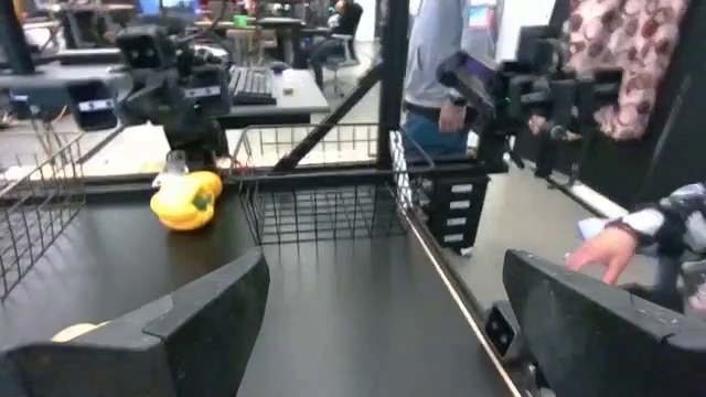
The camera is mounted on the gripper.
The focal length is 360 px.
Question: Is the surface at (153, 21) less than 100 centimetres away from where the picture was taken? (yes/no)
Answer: yes

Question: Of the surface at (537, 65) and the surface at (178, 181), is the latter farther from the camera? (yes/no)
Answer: no

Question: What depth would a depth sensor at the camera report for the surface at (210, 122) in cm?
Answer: Looking through the camera, the surface at (210, 122) is about 60.5 centimetres away.

